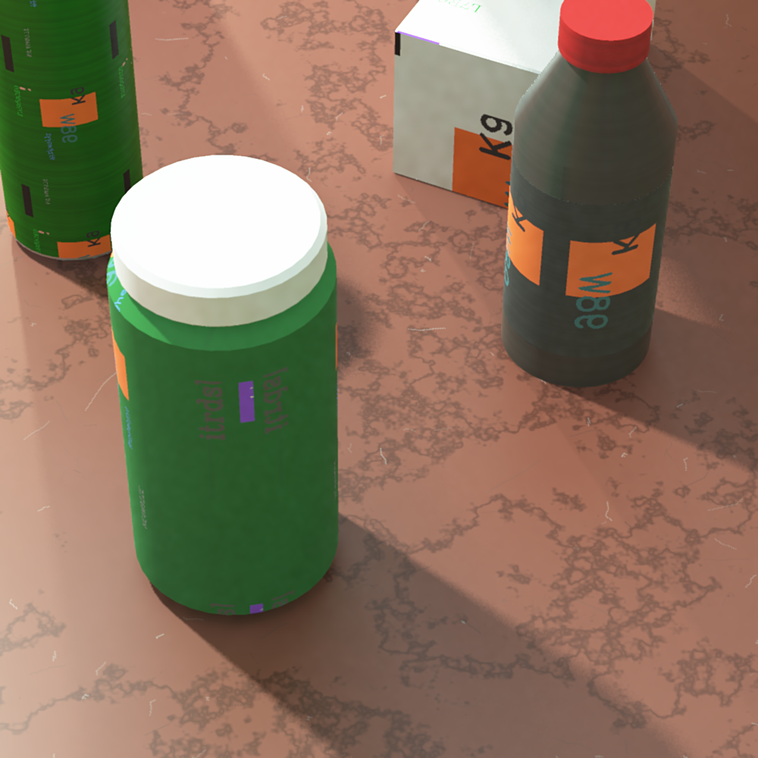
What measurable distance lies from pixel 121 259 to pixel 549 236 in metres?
0.18

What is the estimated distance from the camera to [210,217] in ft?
2.12

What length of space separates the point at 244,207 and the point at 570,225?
144 millimetres

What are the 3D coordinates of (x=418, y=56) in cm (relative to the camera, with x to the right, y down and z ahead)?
(1.5, -12.1, 84.1)

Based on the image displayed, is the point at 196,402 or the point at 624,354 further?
the point at 624,354

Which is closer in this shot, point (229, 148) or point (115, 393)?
point (115, 393)

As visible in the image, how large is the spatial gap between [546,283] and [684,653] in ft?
0.46

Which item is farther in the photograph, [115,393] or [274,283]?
[115,393]

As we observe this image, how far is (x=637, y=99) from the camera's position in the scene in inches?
28.66

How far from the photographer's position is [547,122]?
73.5 centimetres

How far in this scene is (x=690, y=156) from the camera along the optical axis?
896 millimetres

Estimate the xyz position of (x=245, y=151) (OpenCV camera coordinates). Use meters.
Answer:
(-0.054, -0.091, 0.896)

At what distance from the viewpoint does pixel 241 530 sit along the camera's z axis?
0.69 meters

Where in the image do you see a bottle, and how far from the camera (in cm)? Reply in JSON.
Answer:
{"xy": [588, 200], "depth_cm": 74.1}

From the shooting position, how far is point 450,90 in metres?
0.84

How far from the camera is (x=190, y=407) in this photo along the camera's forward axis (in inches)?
25.72

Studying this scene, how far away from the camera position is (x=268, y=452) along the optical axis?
67.0 cm

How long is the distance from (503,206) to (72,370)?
18.4 centimetres
